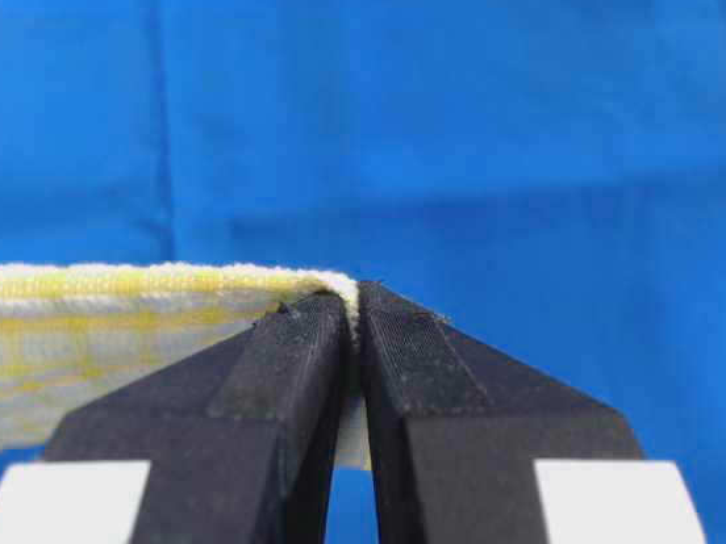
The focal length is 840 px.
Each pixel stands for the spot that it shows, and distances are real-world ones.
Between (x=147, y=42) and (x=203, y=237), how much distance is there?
99mm

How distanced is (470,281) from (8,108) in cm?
20.8

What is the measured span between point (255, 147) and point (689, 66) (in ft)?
0.63

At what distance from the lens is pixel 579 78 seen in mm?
363

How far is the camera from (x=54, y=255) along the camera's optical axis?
325 millimetres

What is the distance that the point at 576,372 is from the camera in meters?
0.32

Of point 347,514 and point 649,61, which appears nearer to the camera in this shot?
point 347,514

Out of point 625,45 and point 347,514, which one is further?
point 625,45

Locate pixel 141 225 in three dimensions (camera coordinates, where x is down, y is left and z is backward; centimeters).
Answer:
(-1.9, 8.9, -33.3)

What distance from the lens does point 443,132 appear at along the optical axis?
35.2 cm

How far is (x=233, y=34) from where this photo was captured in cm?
36.7

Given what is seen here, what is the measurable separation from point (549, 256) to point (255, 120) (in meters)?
0.13

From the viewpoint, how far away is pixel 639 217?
34.1 cm

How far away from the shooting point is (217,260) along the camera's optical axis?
32.8cm

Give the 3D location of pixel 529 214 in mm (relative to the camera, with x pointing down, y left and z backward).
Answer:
(-23, -67, -340)

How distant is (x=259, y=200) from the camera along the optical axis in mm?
339

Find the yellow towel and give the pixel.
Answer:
(86, 310)
